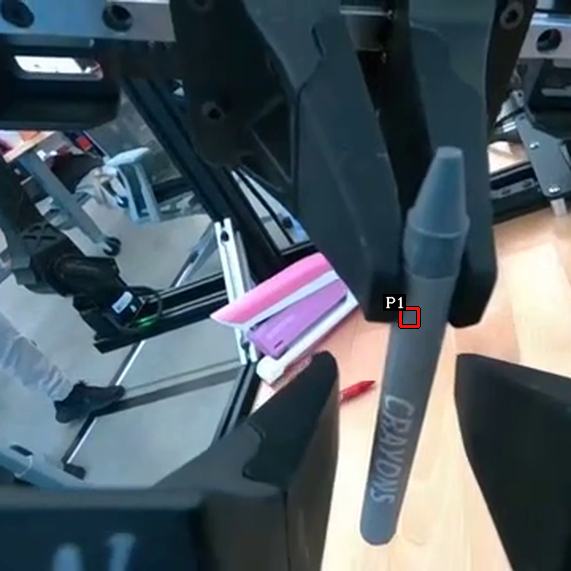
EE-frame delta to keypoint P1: 0.004 m left, then 0.026 m up, then 0.031 m back.
